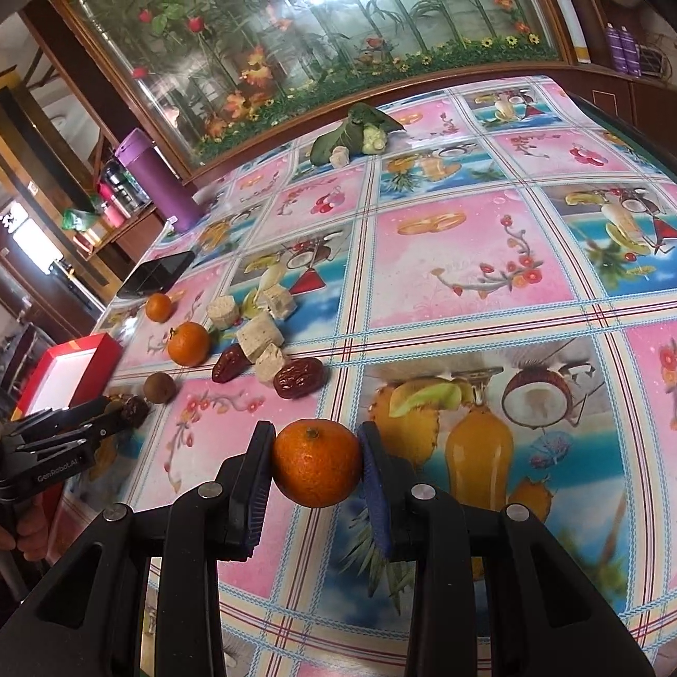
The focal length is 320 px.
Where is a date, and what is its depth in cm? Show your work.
Position in the image: (302, 377)
Opposite edges: (274, 387), (324, 367)
Size in the image = √((324 - 274)² + (387 - 367)²) = 54 px
Actual size ≈ 2.8 cm
Depth = focal length × actual size / size in the image = 320 × 2.8 / 54 = 16.6 cm
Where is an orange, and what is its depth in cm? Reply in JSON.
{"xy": [316, 456], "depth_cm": 9.6}
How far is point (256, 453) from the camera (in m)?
0.095
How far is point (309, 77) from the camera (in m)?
0.953
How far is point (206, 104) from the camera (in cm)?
107.9
